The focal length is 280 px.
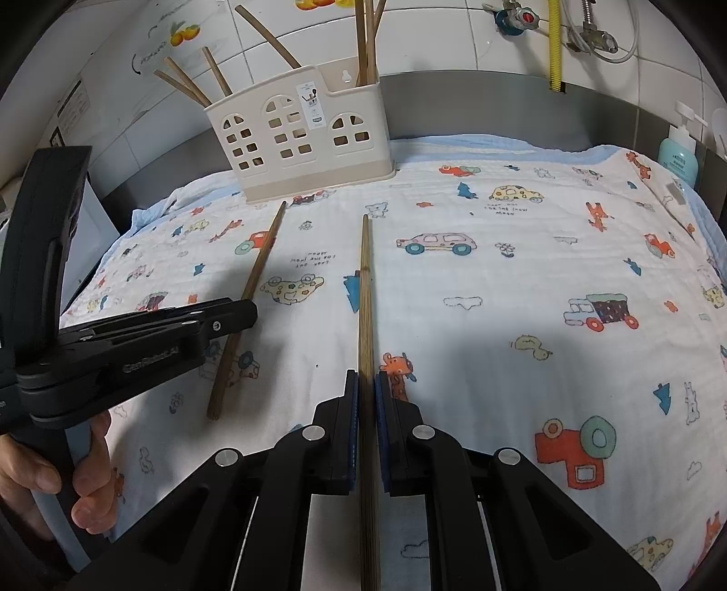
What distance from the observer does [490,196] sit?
8.63 inches

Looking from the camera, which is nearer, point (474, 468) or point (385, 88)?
point (474, 468)

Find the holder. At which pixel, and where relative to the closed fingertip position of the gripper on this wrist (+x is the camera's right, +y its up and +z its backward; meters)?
(295, 137), offset (-0.071, 0.216, -0.117)

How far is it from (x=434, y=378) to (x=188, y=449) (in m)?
0.140

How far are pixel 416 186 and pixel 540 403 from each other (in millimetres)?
225

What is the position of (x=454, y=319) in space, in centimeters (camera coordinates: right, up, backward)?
(4.9, -0.5, -14.5)

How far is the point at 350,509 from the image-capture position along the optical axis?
9.3 cm

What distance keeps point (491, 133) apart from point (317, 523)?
0.460m

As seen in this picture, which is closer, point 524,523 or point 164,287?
point 524,523

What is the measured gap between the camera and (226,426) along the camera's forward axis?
12.8 cm

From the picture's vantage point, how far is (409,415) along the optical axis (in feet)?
0.299

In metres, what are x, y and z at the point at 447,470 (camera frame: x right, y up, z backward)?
(0.022, -0.042, -0.062)

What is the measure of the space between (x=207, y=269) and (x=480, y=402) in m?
0.249

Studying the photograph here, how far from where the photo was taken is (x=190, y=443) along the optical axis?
123mm

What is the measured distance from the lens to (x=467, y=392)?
0.385ft

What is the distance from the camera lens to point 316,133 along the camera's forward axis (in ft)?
0.796

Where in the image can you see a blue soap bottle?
(679, 157)

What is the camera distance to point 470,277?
16.3cm

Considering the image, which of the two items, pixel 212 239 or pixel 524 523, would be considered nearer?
pixel 524 523
